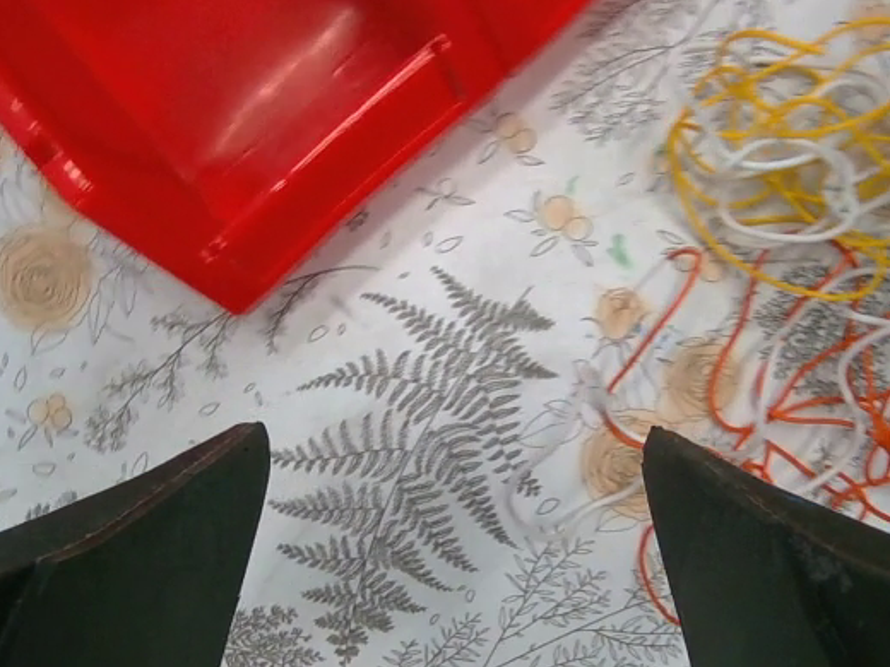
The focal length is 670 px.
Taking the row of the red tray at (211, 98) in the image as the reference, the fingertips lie below it.
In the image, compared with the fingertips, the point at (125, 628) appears lower.
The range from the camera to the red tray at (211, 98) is 24.8 cm.
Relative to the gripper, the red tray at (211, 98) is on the left.
